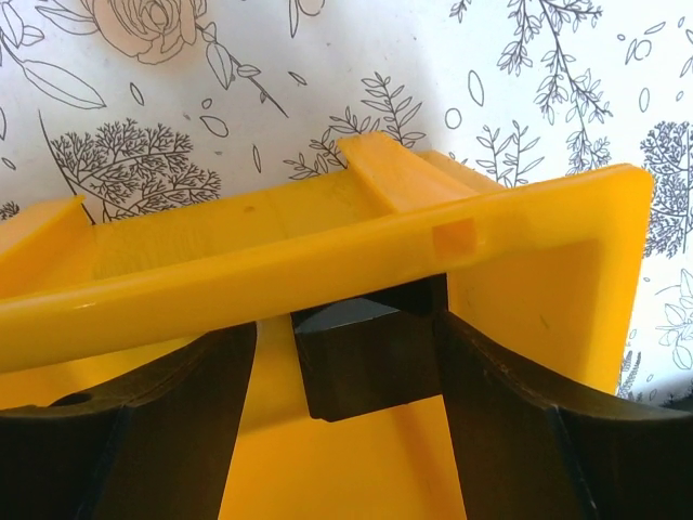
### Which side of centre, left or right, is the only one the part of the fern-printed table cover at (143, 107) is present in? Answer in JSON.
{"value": "left"}

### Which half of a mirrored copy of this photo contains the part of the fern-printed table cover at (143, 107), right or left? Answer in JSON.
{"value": "right"}

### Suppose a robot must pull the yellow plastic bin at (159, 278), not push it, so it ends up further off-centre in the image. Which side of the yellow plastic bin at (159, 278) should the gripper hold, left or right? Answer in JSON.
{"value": "left"}

